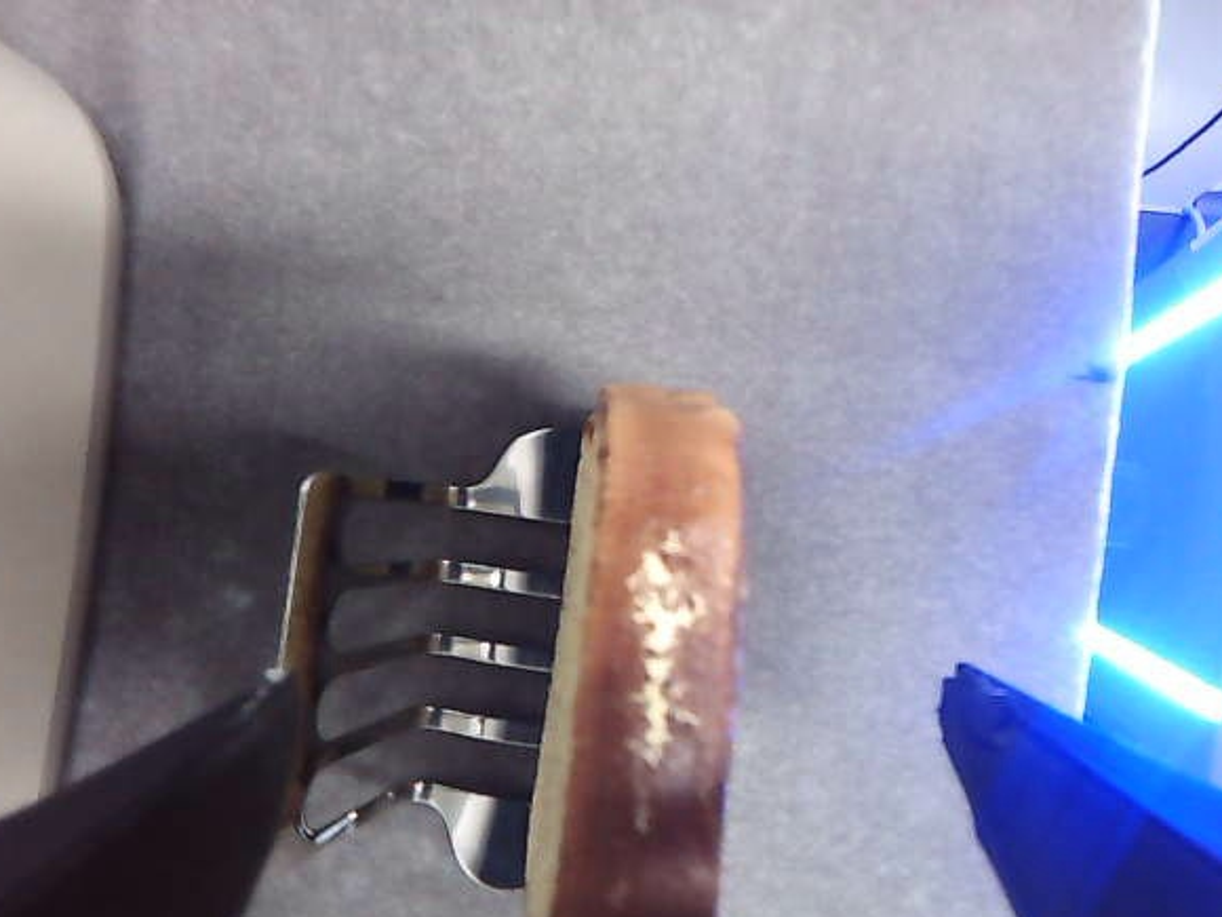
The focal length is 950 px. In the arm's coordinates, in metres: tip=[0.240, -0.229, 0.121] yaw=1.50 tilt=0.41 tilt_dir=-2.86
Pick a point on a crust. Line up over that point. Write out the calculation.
Crust: at (654, 673)
Going straight down, the gripper lands at: (692, 624)
Gap right in the image: about 0.009 m, ignoring height (the point only appears left of the landing spot because of the viewpoint)
Gap up in the image: about 0.010 m, ignoring height (the point only appears below the landing spot because of the viewpoint)
Image right, in the arm's axes = (cos(yaw), sin(yaw)) = (cos(1.50), sin(1.50)) = (0.071, 0.997)
Image up, in the arm's axes = (-sin(yaw), cos(yaw)) = (-0.997, 0.071)
Move = gap right * image right + gap up * image up = 0.009 * (0.071, 0.997) + 0.010 * (-0.997, 0.071) = (-0.009, 0.010) m
Goal = tip + move = (0.240, -0.229) + (-0.009, 0.010) = (0.231, -0.219) m
Distance to move = sqrt((-0.009)^2 + 0.010^2) = 0.013 m
Already lined up (within 0.02 m)? 0.013 < 0.02, so yes
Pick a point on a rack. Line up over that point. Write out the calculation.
Rack: at (420, 656)
Going straight down, the gripper lands at: (692, 624)
Gap right in the image: about -0.070 m
Gap up in the image: about -0.009 m
Image right, in the arm's axes = (cos(yaw), sin(yaw)) = (cos(1.50), sin(1.50)) = (0.071, 0.997)
Image up, in the arm's axes = (-sin(yaw), cos(yaw)) = (-0.997, 0.071)
Move = gap right * image right + gap up * image up = -0.070 * (0.071, 0.997) + (-0.009) * (-0.997, 0.071) = (0.004, -0.070) m
Goal = tip + move = (0.240, -0.229) + (0.004, -0.070) = (0.244, -0.299) m
Distance to move = sqrt(0.004^2 + (-0.070)^2) = 0.070 m
Already lined up (within 0.02 m)? 0.070 >= 0.02, so no
